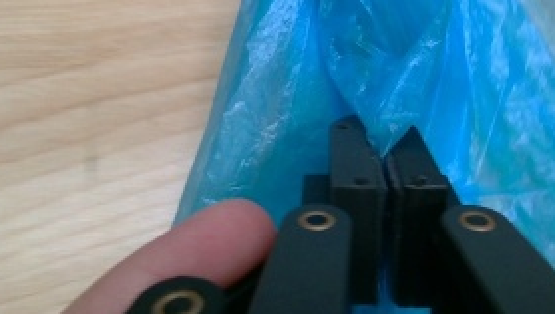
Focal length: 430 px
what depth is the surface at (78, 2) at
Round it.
14 centimetres

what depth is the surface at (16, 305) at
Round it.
11 centimetres

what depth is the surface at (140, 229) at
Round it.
11 centimetres

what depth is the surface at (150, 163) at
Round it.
12 centimetres

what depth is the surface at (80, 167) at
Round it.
12 centimetres

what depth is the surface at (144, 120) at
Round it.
12 centimetres

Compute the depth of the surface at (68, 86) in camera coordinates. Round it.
13 centimetres

